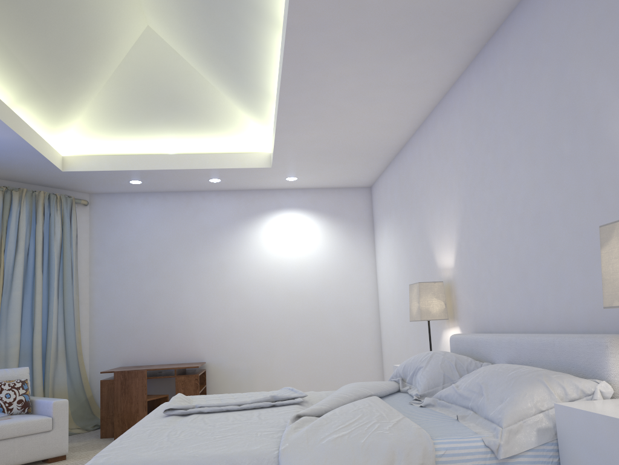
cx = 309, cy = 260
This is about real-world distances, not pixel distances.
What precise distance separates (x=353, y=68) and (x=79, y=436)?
415cm

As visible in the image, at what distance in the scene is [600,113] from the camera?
216 cm

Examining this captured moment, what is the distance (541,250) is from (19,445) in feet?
12.2

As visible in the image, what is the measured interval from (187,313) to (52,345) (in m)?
1.36

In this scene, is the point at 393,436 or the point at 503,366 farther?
the point at 503,366

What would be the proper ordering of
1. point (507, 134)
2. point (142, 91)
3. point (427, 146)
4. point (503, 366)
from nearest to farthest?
point (503, 366) → point (507, 134) → point (427, 146) → point (142, 91)

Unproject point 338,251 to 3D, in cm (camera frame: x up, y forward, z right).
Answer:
(11, 613, 34)

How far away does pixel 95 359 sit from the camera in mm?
5702

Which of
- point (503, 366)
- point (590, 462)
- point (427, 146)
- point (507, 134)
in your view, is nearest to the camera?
point (590, 462)

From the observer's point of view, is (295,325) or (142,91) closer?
(142,91)

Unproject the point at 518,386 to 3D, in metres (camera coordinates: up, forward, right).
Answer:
(-0.46, 1.98, 0.77)

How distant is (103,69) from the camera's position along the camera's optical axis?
4504 mm

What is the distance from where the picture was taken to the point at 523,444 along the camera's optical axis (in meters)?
1.80

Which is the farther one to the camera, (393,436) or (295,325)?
(295,325)

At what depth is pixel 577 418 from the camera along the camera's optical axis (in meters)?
1.69

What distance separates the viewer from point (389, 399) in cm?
285

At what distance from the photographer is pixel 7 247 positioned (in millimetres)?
5153

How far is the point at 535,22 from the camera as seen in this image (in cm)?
261

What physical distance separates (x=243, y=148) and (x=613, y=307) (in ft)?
13.9

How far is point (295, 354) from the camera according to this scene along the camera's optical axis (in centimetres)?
593

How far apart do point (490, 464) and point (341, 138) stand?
333 centimetres

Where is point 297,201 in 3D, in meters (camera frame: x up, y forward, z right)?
(0.69, 6.15, -0.14)

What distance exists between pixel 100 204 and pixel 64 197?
410 millimetres
